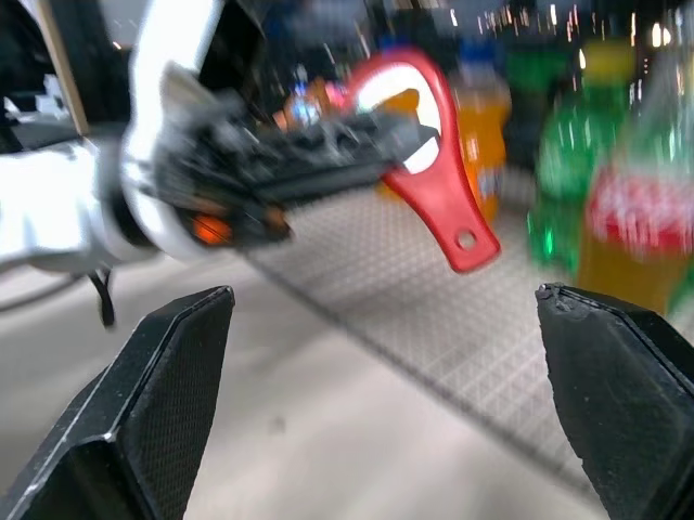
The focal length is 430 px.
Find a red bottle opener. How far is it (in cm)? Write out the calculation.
Pixel: (429, 183)
Edge pixels: (385, 182), (459, 144)
Size in pixels = √((459 − 385)² + (182 − 144)²) = 83 px
Actual size ≈ 3.0 cm
Distance = focal length × actual size / size in pixels = 430 × 3.0 / 83 = 15.5 cm
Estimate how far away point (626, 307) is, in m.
0.08
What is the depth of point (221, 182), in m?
0.15
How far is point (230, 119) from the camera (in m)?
0.15
